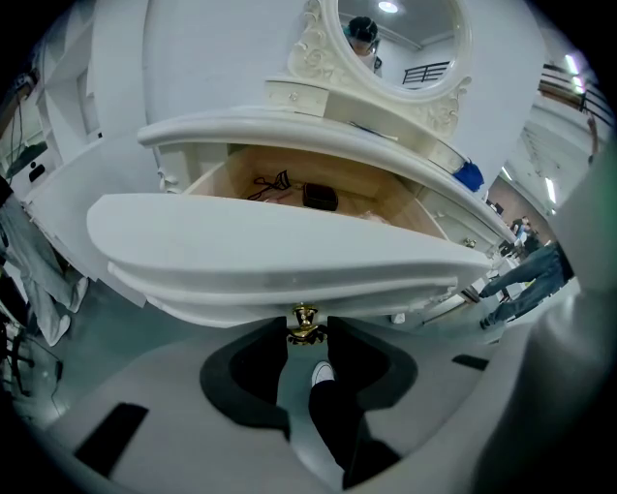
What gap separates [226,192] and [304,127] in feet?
0.437

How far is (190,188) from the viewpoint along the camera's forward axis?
4.63 inches

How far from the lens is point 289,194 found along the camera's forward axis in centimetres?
25.8

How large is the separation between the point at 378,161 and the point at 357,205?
0.414 ft

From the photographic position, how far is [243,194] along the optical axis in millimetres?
240

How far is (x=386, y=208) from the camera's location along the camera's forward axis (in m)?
0.275

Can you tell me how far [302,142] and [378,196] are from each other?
227mm

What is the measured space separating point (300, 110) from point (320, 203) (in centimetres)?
30.7

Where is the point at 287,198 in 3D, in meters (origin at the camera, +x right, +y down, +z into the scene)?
(-0.038, -0.087, 0.252)

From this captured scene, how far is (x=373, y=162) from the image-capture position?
16.5cm

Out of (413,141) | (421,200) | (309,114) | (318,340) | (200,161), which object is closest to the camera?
(318,340)

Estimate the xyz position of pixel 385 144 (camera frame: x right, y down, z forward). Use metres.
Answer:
(0.100, -0.133, 0.155)

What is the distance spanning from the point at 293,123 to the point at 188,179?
203mm

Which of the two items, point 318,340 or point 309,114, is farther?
point 309,114

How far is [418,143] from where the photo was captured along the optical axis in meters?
0.402

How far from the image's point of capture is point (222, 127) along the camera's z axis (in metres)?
0.124

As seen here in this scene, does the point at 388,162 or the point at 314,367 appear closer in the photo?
the point at 388,162

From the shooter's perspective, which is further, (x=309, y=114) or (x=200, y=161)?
(x=309, y=114)

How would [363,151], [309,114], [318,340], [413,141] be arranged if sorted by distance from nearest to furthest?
[318,340]
[363,151]
[309,114]
[413,141]

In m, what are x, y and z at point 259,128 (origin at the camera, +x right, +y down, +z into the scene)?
(-0.053, -0.128, 0.128)

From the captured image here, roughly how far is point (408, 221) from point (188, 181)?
385 millimetres

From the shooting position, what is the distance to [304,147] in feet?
0.493

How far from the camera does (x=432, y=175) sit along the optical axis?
0.564ft
